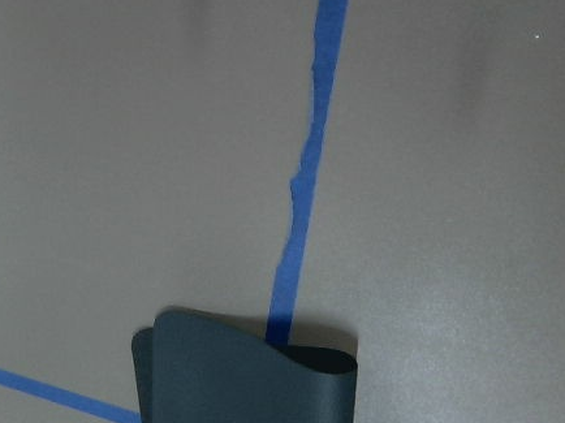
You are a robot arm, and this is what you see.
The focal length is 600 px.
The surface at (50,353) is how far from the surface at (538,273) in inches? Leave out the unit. 9
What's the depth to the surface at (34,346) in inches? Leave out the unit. 12
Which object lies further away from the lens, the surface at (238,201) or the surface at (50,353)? surface at (50,353)
